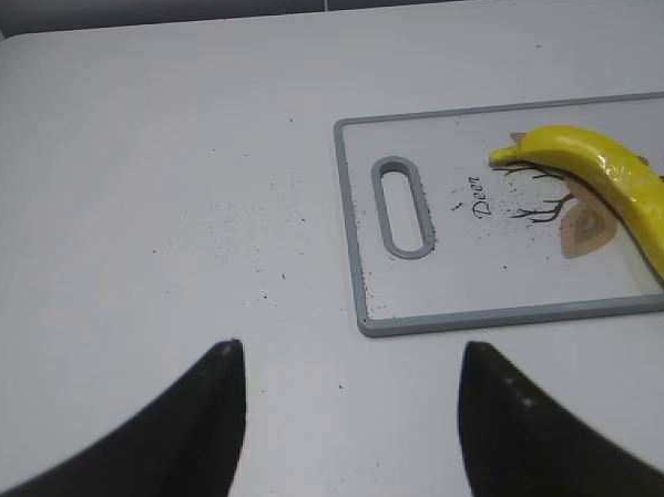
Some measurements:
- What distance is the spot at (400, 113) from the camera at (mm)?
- 525 mm
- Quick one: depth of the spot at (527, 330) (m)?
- 0.38 m
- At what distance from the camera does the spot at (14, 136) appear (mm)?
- 528 mm
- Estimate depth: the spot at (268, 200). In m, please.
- 0.46 m
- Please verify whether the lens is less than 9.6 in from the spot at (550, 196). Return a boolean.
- false
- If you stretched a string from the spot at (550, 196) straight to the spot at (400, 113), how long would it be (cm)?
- 16 cm
